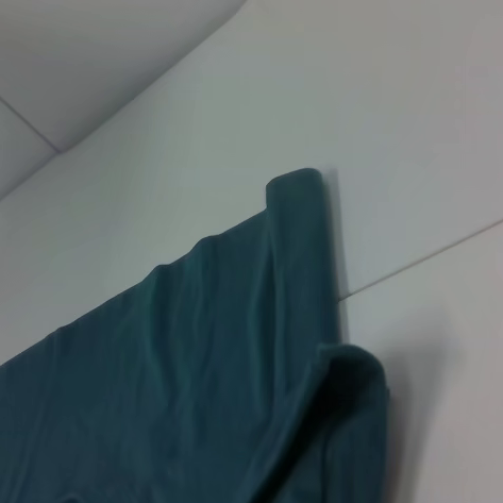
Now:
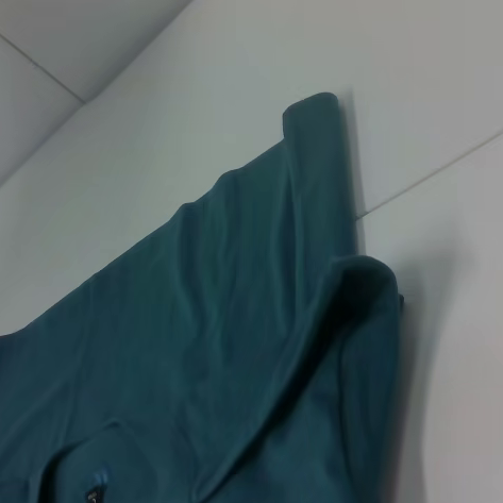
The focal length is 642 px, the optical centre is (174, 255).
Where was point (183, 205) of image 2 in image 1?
[158, 266]
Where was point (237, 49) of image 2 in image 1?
[221, 114]
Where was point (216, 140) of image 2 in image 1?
[195, 203]
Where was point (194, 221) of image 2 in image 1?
[168, 284]
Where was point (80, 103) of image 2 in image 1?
[56, 152]
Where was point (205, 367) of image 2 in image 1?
[174, 444]
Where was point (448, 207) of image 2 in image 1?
[435, 298]
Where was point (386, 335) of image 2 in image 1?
[372, 431]
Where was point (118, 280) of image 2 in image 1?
[85, 339]
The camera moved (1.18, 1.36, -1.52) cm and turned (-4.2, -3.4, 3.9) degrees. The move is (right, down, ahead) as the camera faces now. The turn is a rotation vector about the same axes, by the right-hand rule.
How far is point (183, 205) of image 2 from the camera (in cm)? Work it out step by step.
Same point in image 1: (158, 266)
Lens distortion: small
Corrected for the turn = (158, 266) rotated by (4.2, 3.4, -3.9) degrees = (195, 219)
Disparity in y = 219 - 205 = 14 px
Pixels from centre = 219 - 255 = -36 px
Depth = (focal length * move down - pixels from centre * move ahead) / disparity = (642 * 1.36 - (-36) * (-1.52)) / 14 = (873.12 - 54.72) / 14 = 818.4 / 14 = 58.5 cm
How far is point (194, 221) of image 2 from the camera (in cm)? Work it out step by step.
Same point in image 1: (168, 284)
Lens distortion: small
Corrected for the turn = (168, 284) rotated by (4.2, 3.4, -3.9) degrees = (206, 236)
Disparity in y = 236 - 221 = 15 px
Pixels from centre = 236 - 255 = -19 px
Depth = (focal length * move down - pixels from centre * move ahead) / disparity = (642 * 1.36 - (-19) * (-1.52)) / 15 = (873.12 - 28.88) / 15 = 844.24 / 15 = 56.3 cm
